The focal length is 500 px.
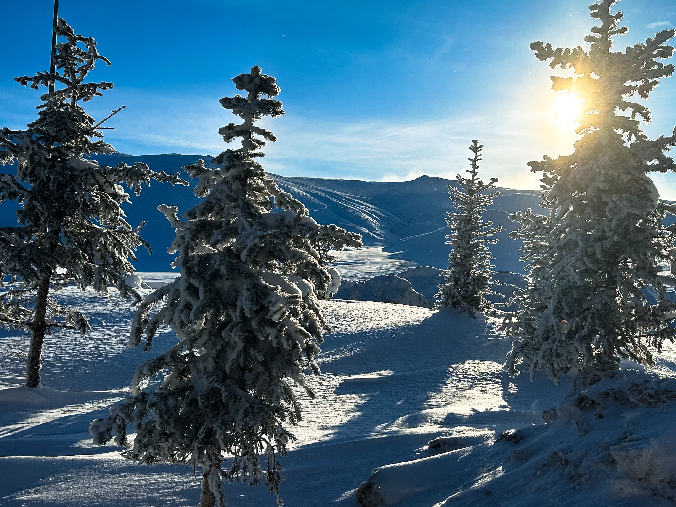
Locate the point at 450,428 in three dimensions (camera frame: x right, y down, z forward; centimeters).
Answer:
(307, 477, 1349)

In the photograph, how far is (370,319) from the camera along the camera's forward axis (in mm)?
29624

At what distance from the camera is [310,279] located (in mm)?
7850

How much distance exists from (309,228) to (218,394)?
106 inches

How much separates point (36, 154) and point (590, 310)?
1598cm

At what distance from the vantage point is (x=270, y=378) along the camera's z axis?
7482 mm

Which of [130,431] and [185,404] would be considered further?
[130,431]

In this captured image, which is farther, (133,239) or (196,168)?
(133,239)

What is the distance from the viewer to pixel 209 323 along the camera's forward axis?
7.31m

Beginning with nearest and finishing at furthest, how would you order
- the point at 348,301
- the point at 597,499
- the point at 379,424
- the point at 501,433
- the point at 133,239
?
the point at 597,499
the point at 501,433
the point at 379,424
the point at 133,239
the point at 348,301

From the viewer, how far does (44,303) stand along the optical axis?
16.9 m

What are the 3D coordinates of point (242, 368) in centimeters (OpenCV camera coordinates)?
(-141, 172, 751)

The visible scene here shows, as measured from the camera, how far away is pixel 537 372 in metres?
20.2

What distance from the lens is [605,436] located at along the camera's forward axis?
770 centimetres

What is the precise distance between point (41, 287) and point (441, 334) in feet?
58.4

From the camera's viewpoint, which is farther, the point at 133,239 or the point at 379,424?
the point at 133,239

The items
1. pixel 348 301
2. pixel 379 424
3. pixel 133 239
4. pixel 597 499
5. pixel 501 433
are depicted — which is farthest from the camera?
pixel 348 301

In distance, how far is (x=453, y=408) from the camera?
1575cm

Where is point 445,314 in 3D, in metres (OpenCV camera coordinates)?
(6.17, 3.49, 28.43)

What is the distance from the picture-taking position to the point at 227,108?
7.57 metres

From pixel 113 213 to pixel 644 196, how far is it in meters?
15.3

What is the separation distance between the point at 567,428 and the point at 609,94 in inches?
316

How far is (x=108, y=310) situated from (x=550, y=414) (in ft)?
89.5
